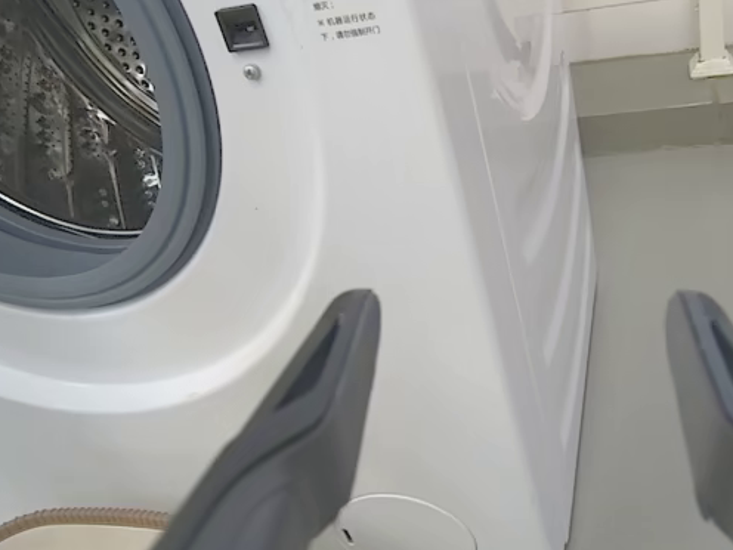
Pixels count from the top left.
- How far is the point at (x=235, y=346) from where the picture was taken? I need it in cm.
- 48.9 cm
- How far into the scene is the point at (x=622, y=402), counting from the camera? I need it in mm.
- 674 mm
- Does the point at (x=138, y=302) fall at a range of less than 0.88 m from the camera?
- Yes
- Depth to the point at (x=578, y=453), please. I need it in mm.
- 629 mm
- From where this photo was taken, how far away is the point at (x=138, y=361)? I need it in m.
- 0.532 m
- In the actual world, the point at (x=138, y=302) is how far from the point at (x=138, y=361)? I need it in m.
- 0.051 m
